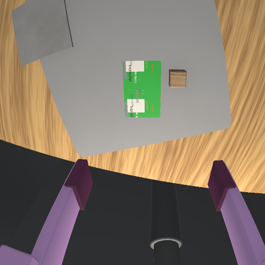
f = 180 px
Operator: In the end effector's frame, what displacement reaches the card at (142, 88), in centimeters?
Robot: left 1.3 / up 0.8 / forward 17.5
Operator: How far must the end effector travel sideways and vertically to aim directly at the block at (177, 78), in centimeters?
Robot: right 3.5 / up 2.7
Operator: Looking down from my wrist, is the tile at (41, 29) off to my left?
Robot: Yep.
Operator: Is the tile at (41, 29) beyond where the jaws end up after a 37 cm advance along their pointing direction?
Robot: Nope.
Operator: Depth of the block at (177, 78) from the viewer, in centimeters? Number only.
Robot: 22.7
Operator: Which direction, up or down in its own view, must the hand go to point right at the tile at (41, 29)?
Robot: up
